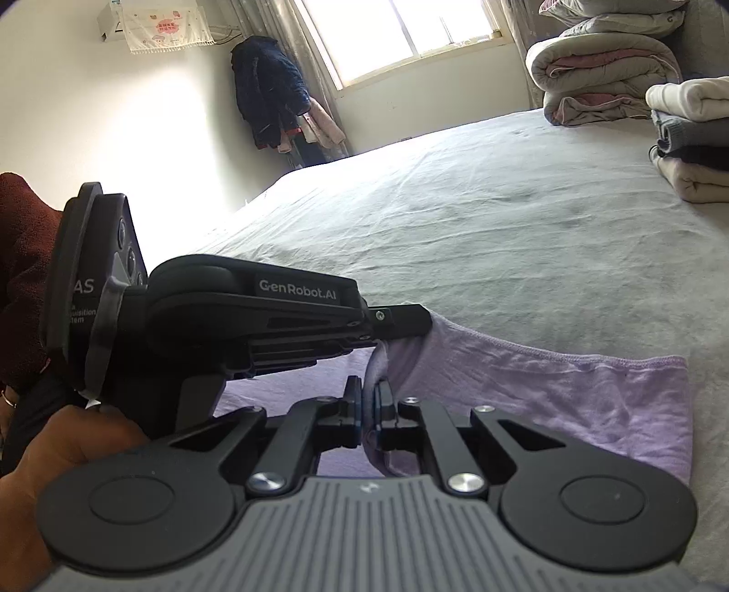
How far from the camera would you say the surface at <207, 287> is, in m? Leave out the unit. 0.099
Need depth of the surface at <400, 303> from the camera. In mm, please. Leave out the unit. 345
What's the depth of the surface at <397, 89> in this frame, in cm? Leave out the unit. 222.5
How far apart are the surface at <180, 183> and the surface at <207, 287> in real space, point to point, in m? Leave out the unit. 2.271
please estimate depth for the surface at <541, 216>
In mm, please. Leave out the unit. 385
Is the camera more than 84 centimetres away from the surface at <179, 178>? yes
